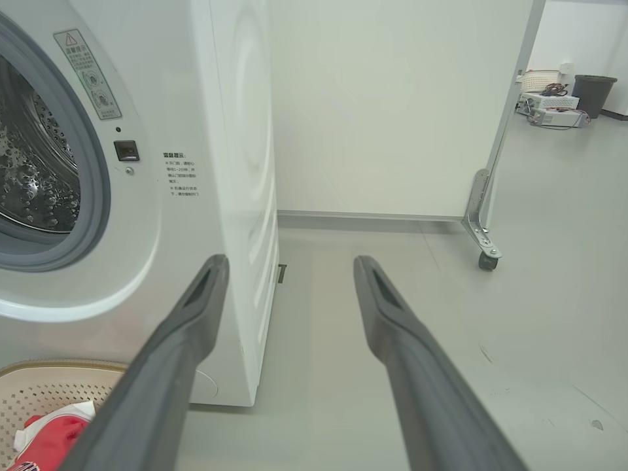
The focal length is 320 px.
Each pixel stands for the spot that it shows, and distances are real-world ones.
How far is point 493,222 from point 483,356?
605 millimetres

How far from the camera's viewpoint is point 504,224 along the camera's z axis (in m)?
1.118

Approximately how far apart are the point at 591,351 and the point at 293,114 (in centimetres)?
81.9

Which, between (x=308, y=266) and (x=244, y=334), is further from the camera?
(x=308, y=266)

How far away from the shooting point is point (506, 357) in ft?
2.150

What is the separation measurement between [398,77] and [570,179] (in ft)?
3.764

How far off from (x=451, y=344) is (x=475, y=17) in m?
0.680

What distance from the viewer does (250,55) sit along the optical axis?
39.2 cm

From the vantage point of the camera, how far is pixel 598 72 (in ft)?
8.234

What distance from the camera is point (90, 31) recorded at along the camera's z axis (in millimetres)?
222

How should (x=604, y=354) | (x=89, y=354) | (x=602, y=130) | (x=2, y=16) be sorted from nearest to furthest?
(x=2, y=16), (x=89, y=354), (x=604, y=354), (x=602, y=130)

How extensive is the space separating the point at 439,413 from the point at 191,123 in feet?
0.883

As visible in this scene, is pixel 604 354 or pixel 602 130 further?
pixel 602 130

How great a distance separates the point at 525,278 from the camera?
870 mm

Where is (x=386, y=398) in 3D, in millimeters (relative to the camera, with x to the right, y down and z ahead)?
(121, 279, 567)

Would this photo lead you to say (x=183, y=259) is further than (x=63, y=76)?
Yes

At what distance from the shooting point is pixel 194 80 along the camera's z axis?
24.4 cm

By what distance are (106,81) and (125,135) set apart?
4.7 centimetres

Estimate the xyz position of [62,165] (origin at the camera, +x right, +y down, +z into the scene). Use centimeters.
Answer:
(-54.2, -15.1, 62.8)

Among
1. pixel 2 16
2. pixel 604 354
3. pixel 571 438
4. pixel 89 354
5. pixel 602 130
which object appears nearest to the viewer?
pixel 2 16

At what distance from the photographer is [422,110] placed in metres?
0.810

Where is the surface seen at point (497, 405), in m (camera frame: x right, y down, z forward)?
(0.303, 0.284, 0.563)

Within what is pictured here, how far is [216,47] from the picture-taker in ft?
0.871
